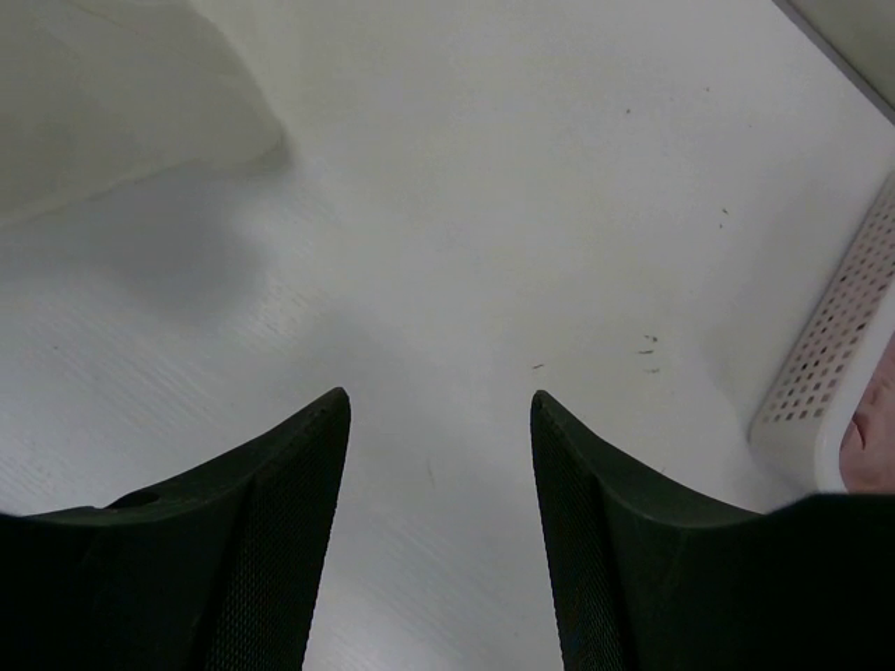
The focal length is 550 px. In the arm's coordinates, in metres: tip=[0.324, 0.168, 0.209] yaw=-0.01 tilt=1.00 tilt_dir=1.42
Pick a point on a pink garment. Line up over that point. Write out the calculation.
Pink garment: at (869, 443)
Spot straight below the gripper: (382, 397)
Error right in the image ≈ 0.277 m
Error up in the image ≈ -0.026 m
Image right, in the arm's axes = (cos(yaw), sin(yaw)) = (cos(-0.01), sin(-0.01)) = (1.000, -0.010)
Image up, in the arm's axes = (-sin(yaw), cos(yaw)) = (0.010, 1.000)
Move = error right · image right + error up · image up = 0.277 · (1.000, -0.010) + (-0.026) · (0.010, 1.000) = (0.277, -0.029) m
Target = tip + move = (0.324, 0.168) + (0.277, -0.029) = (0.601, 0.139) m
Distance to move = √(0.277² + (-0.029)²) = 0.279 m
Lined up before the move (within 0.02 m)? 0.279 ≥ 0.02, so no
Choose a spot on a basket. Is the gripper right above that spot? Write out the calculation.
Basket: at (803, 418)
Spot straight below the gripper: (382, 397)
Error right in the image ≈ 0.252 m
Error up in the image ≈ -0.012 m
Image right, in the arm's axes = (cos(yaw), sin(yaw)) = (cos(-0.01), sin(-0.01)) = (1.000, -0.010)
Image up, in the arm's axes = (-sin(yaw), cos(yaw)) = (0.010, 1.000)
Move = error right · image right + error up · image up = 0.252 · (1.000, -0.010) + (-0.012) · (0.010, 1.000) = (0.252, -0.015) m
Target = tip + move = (0.324, 0.168) + (0.252, -0.015) = (0.576, 0.153) m
Distance to move = √(0.252² + (-0.015)²) = 0.252 m
Lined up (within 0.02 m)? 0.252 ≥ 0.02, so no
